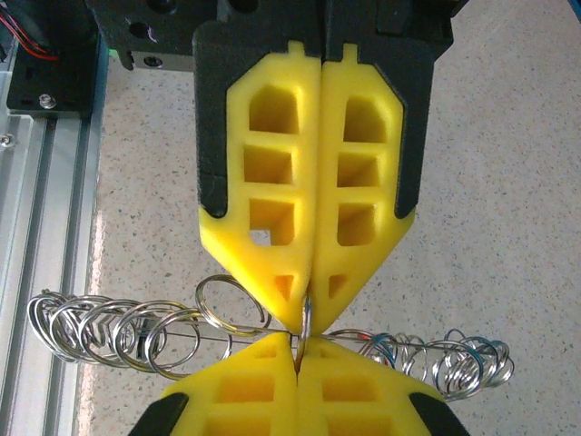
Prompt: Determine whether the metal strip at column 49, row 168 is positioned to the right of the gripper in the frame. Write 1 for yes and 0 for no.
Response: 0

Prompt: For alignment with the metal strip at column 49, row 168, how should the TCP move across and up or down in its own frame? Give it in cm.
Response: left by 22.2, down by 2.6

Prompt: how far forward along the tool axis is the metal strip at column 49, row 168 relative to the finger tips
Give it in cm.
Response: 23.8

